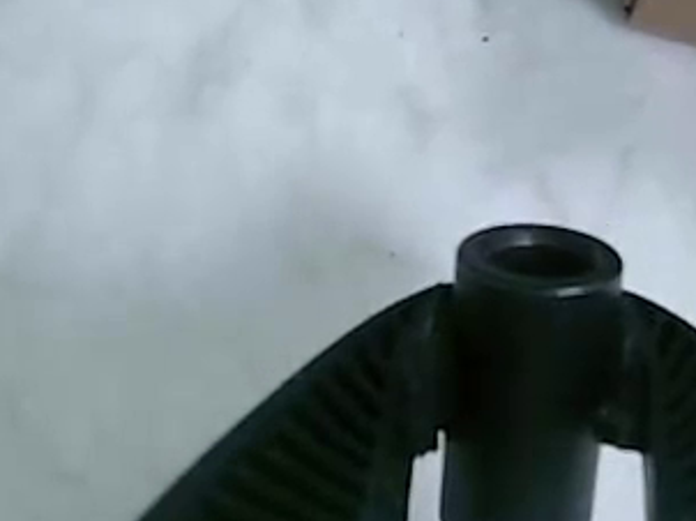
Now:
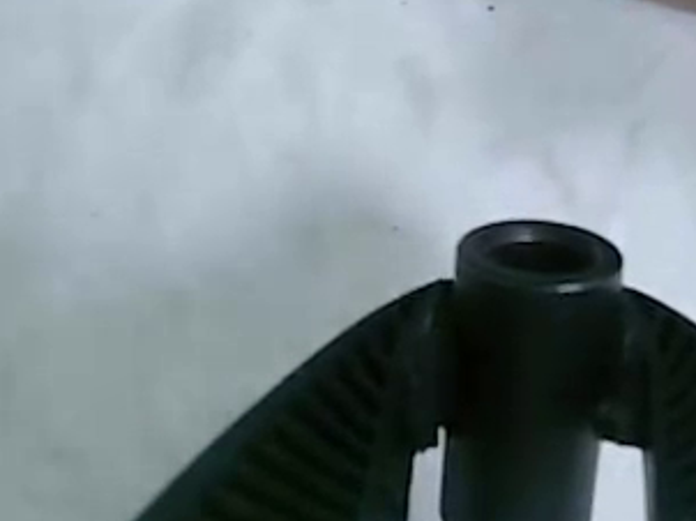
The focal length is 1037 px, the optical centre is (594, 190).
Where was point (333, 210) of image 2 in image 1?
[329, 235]
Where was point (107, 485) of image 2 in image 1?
[105, 504]
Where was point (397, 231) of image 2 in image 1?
[394, 257]
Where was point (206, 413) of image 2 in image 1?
[203, 434]
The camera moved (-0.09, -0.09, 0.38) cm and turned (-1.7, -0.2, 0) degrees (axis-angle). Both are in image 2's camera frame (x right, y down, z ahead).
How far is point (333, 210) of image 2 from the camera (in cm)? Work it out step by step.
Same point in image 1: (329, 235)
Lens distortion: small
Corrected for the turn = (329, 235) rotated by (1.7, 0.2, 0) degrees = (333, 204)
Parallax in y = 204 − 210 = -6 px, too small to triangulate
Depth by eye ≈ 15.8 cm
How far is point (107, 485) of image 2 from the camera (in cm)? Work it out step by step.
Same point in image 1: (105, 504)
Lens distortion: small
Corrected for the turn = (105, 504) rotated by (1.7, 0.2, 0) degrees = (114, 470)
Parallax in y = 470 − 485 = -15 px
Pixels from centre = 470 − 190 = 280 px
Depth = (focal length × move down − pixels from centre × move ahead) ÷ parallax = (1037 × (-0.09) − 280 × 0.38) ÷ (-15) = (-93.33 − 106.4) ÷ (-15) = -199.73 ÷ (-15) = 13.3 cm
